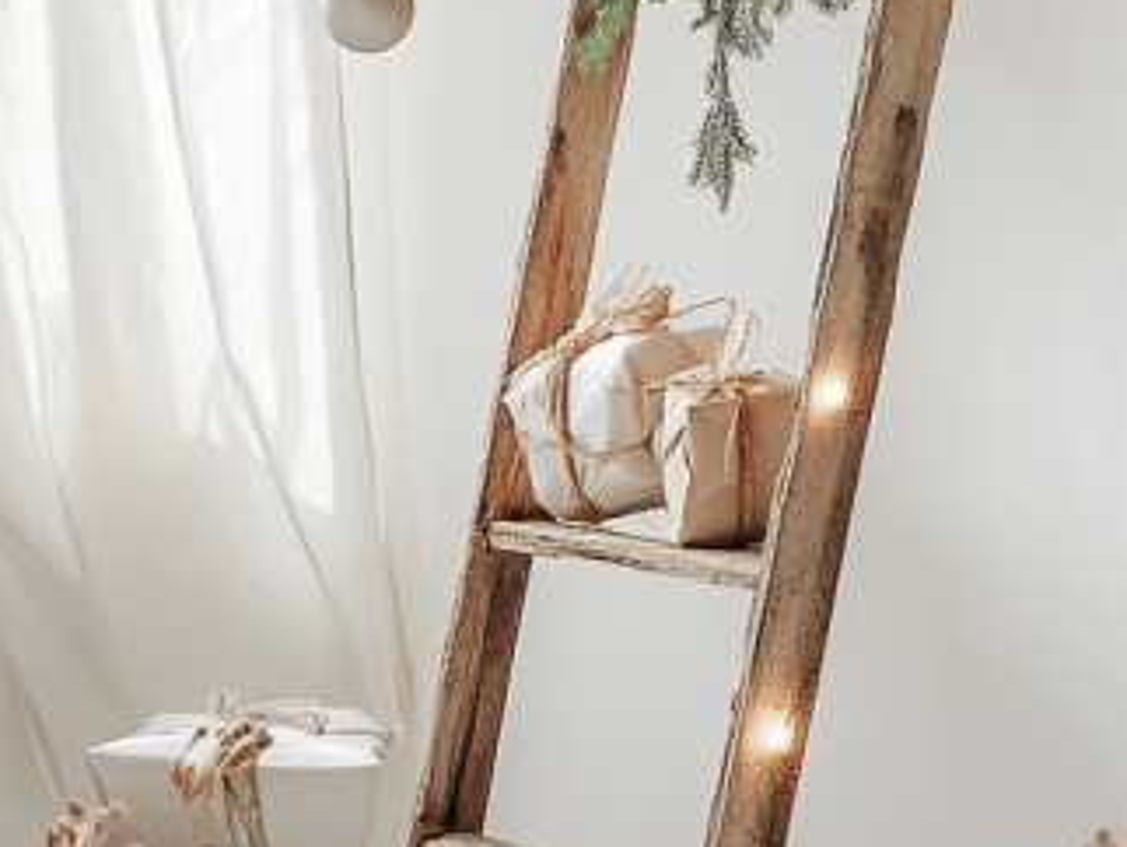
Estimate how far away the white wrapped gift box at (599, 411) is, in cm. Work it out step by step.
Opposite edges: (715, 326), (547, 513)
Real size ≈ 22.1 cm
Apparent size = √((715 − 547)² + (513 − 326)²) = 251 px
Focal length ≈ 3180 px
Distance = focal length × real size ÷ apparent size = 3180 × 22.1 ÷ 251 = 280.0 cm
